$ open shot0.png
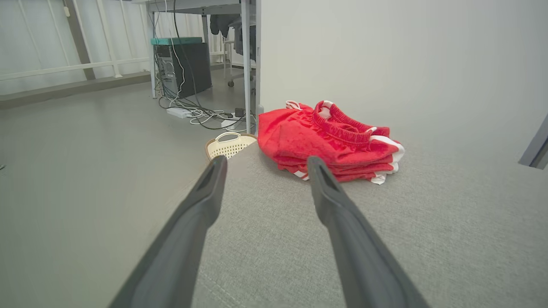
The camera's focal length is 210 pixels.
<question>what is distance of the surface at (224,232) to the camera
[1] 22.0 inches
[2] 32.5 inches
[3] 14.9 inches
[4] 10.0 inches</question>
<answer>4</answer>
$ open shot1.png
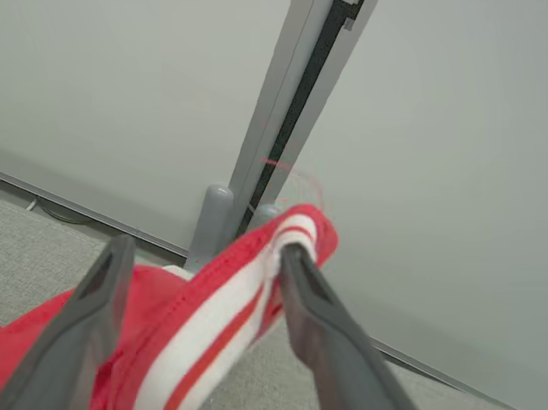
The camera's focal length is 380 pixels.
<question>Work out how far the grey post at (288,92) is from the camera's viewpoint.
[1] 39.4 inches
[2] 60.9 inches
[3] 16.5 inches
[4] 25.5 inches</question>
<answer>3</answer>
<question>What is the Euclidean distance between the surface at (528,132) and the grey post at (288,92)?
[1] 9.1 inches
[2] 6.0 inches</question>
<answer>1</answer>
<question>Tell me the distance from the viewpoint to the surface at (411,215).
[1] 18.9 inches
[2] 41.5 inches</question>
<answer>1</answer>
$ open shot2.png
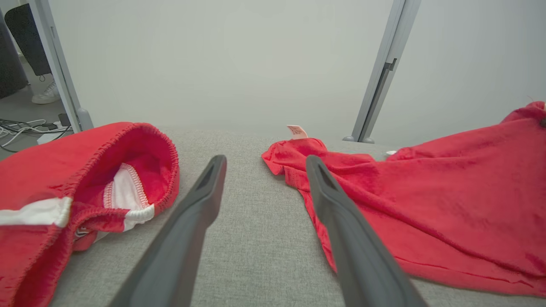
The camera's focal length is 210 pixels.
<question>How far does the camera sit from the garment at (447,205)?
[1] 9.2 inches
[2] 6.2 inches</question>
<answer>1</answer>
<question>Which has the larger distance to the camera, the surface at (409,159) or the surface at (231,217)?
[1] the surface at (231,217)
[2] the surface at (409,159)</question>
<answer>2</answer>
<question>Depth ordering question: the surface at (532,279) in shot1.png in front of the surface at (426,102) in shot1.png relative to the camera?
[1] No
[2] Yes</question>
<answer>1</answer>
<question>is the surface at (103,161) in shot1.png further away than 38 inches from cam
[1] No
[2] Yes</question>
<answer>1</answer>
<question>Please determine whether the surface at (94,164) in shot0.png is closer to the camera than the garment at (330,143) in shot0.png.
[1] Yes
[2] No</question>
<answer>2</answer>
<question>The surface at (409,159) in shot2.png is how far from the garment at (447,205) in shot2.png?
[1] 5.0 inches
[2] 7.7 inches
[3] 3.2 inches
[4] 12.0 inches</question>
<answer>3</answer>
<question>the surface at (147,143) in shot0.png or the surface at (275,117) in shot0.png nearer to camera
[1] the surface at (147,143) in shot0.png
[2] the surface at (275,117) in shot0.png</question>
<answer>2</answer>
